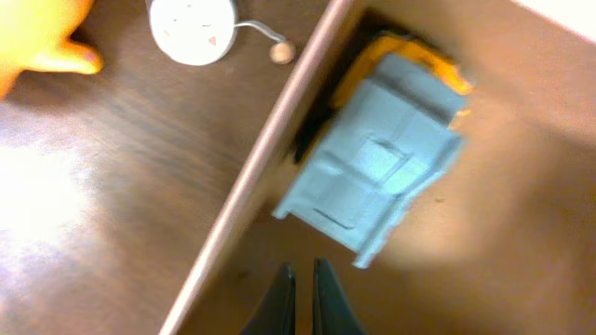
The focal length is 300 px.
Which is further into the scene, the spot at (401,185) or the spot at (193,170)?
The spot at (193,170)

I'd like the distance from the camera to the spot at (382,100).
12.1 cm

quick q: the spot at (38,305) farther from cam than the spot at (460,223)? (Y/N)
Y

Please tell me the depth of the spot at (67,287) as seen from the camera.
23.0 cm

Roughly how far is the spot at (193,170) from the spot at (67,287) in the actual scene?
14.0 cm

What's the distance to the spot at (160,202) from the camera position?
21.2 cm

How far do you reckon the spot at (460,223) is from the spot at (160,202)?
20.2 cm

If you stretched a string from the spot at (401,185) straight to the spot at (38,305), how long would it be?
28.7 cm

